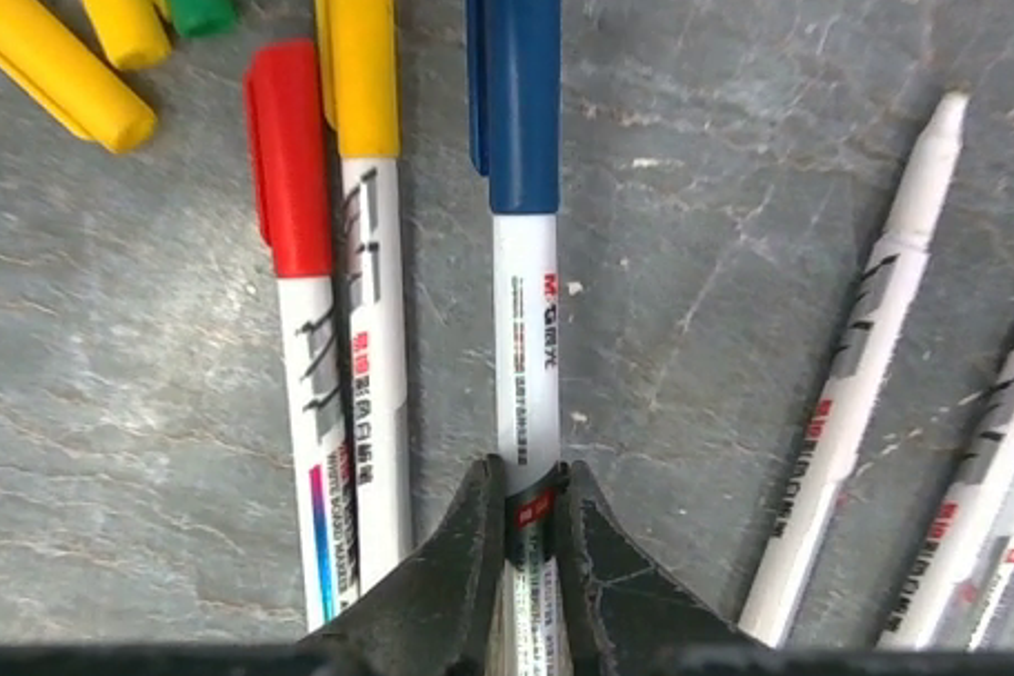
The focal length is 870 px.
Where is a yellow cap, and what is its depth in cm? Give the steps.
Position in the image: (3, 21)
Edge pixels: (12, 75), (60, 25)
Apparent span = sqrt((60 - 12)^2 + (75 - 25)^2) = 69 px
Actual span: about 1.3 cm
Distance = focal length * actual span / apparent span = 870 * 1.3 / 69 = 16.4 cm
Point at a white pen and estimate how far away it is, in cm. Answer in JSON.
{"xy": [937, 590], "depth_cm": 17.3}
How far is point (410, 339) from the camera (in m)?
0.171
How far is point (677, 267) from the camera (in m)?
0.169
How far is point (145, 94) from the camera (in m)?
0.162
